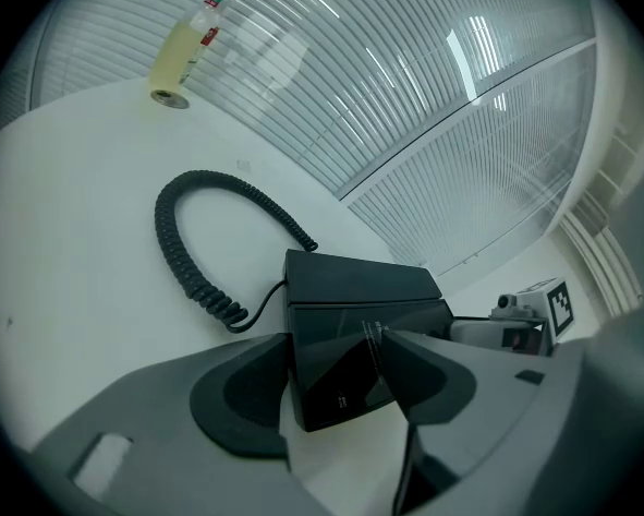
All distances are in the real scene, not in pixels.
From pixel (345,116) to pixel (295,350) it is 44 centimeters.
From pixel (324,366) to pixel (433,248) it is 94 centimeters.
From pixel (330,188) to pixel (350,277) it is 40 centimeters.
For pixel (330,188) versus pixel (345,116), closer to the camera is pixel (345,116).
